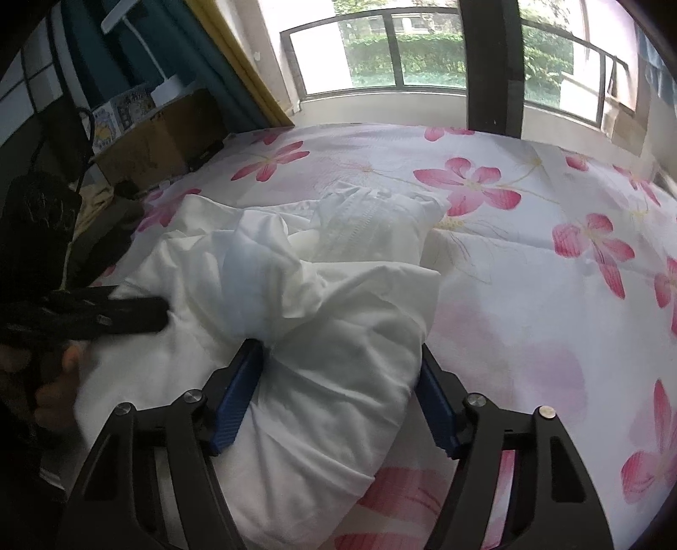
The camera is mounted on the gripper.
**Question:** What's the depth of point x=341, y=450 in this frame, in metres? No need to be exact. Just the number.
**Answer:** 0.09

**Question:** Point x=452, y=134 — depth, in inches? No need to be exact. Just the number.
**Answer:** 11

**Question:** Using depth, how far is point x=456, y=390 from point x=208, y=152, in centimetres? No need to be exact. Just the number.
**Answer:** 50

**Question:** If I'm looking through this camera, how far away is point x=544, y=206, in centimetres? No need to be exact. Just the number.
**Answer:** 16

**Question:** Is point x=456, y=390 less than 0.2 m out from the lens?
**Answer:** yes

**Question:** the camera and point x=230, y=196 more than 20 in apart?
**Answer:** no

